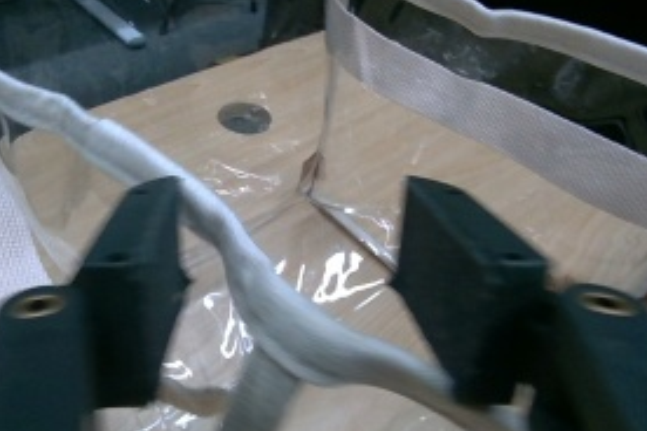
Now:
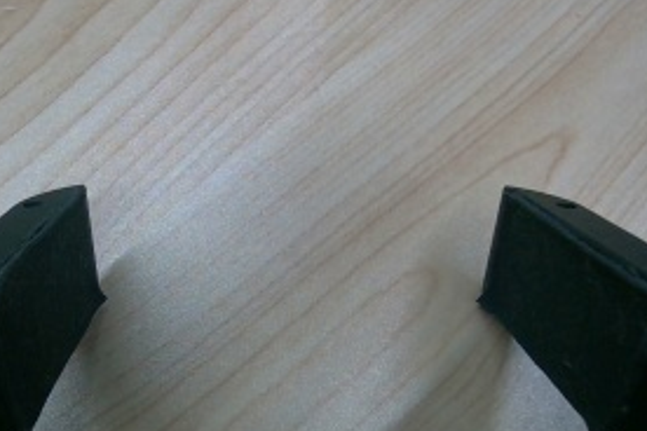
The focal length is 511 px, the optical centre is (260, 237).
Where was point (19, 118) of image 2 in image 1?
out of view
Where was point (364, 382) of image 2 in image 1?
out of view
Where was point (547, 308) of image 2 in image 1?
on the gripper
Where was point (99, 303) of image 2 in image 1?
on the gripper
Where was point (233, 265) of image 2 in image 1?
out of view
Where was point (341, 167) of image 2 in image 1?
out of view
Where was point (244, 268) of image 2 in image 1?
out of view
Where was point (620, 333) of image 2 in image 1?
on the gripper
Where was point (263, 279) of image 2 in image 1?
out of view
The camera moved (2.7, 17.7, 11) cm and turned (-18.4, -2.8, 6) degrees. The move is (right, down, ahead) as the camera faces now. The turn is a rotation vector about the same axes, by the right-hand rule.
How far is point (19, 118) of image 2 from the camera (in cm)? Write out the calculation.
In image 1: out of view, so can't triangulate
Depth by eye ≈ 12.0 cm
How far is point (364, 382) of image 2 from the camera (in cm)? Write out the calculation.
In image 1: out of view, so can't triangulate
Depth by eye ≈ 9.8 cm
